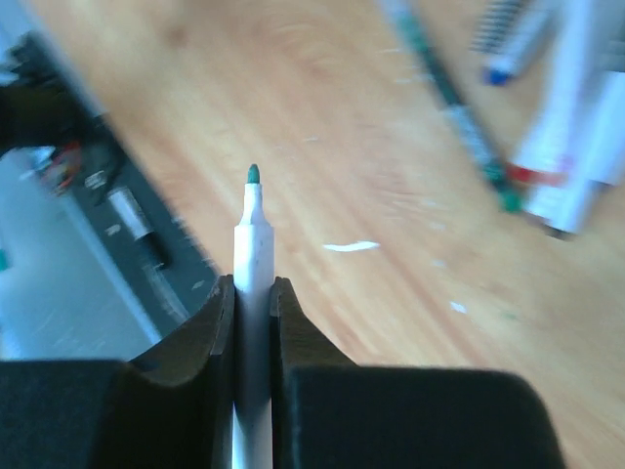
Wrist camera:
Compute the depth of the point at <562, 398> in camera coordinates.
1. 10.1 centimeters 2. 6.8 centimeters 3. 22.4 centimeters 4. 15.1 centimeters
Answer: 3
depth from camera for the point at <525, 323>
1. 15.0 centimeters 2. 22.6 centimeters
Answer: 2
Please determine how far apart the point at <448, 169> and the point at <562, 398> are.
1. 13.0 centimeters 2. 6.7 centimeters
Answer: 1
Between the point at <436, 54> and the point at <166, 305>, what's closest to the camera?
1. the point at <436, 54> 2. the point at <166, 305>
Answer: 1
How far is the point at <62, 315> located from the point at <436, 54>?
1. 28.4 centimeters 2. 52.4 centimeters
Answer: 2
